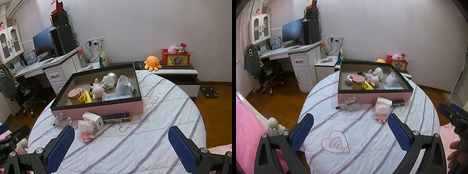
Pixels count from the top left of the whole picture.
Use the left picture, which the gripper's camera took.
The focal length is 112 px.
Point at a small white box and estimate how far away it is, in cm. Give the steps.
Location: (94, 118)
Endpoints: (85, 112), (102, 127)
Apparent size = sqrt((102 - 85)^2 + (127 - 112)^2) = 23 px
Physical size: about 6.0 cm
Depth = focal length * physical size / apparent size = 112 * 6.0 / 23 = 29.2 cm
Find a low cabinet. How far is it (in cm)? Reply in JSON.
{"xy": [177, 72], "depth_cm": 107.6}
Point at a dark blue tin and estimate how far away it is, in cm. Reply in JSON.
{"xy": [116, 117], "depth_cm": 29.5}
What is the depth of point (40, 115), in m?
0.367
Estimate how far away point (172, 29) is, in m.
1.123
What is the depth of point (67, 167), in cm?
19.7
